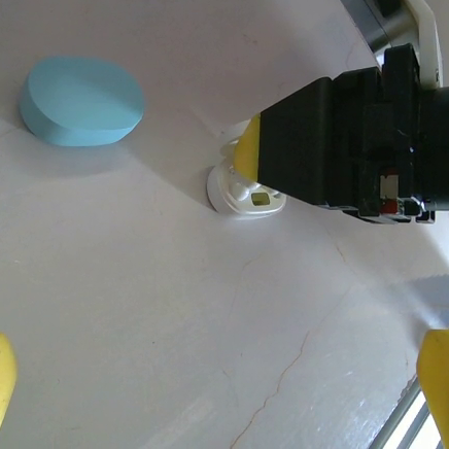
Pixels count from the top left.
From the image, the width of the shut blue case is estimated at 6.1 centimeters.
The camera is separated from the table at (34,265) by 17.8 centimeters.
